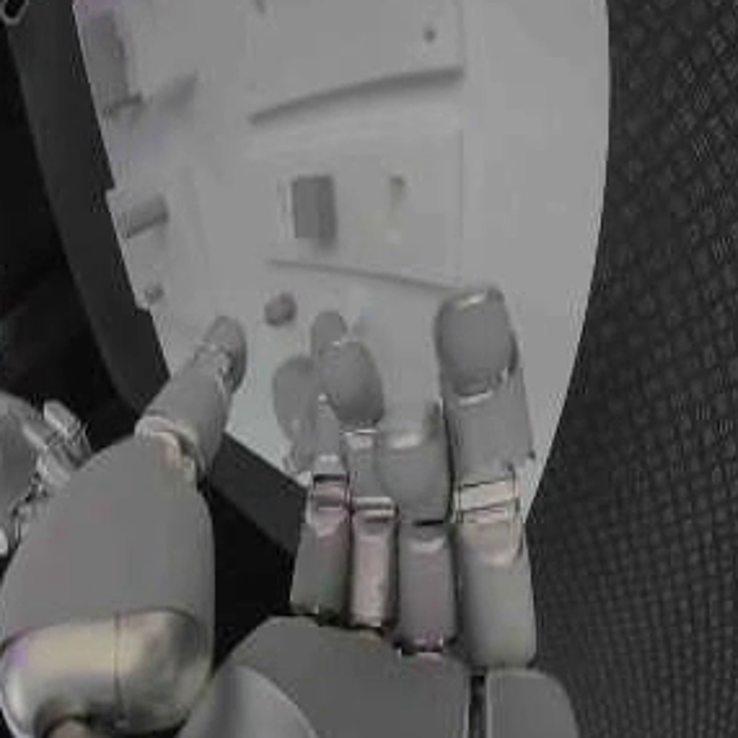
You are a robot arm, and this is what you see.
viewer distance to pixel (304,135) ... 157 millimeters
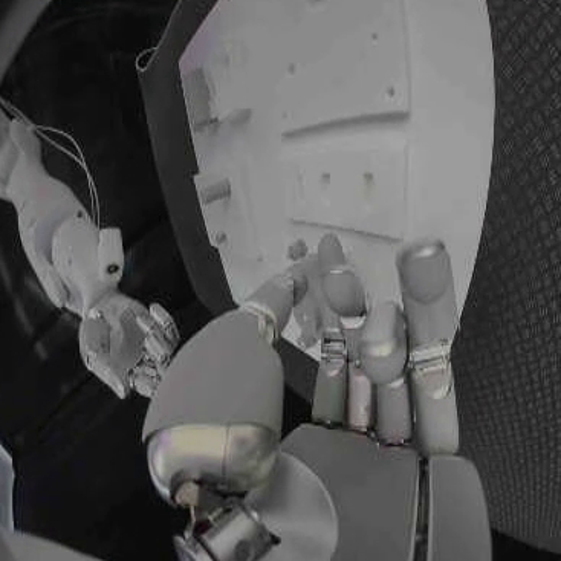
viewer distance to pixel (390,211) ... 123 millimeters
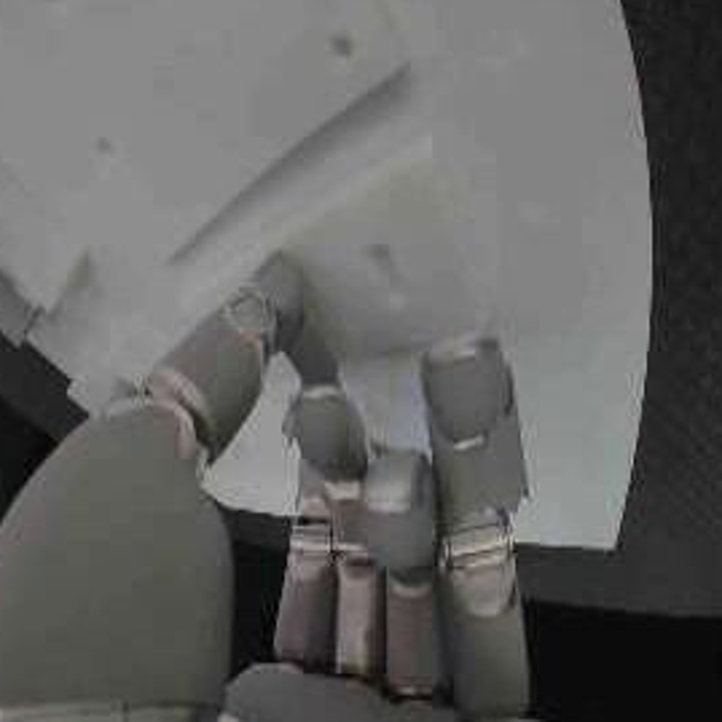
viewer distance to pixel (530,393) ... 141 millimeters
